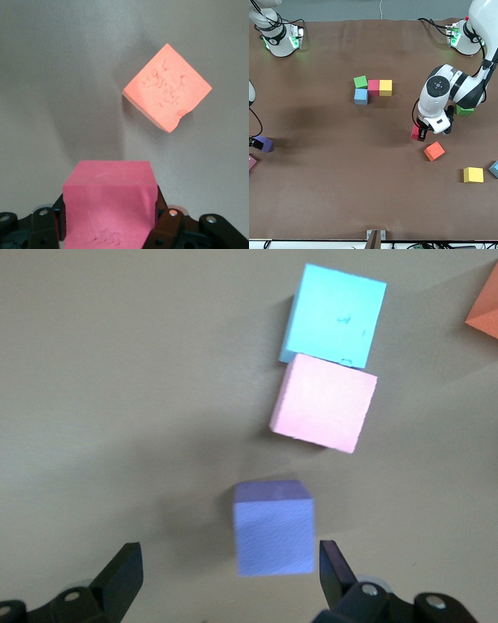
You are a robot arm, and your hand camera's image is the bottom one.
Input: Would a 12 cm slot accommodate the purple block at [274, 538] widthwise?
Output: yep
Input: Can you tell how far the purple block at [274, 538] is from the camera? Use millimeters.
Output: around 231 mm
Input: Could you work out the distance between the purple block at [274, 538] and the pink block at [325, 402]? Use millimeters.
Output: around 110 mm
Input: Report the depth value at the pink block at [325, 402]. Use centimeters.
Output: around 22.3 cm
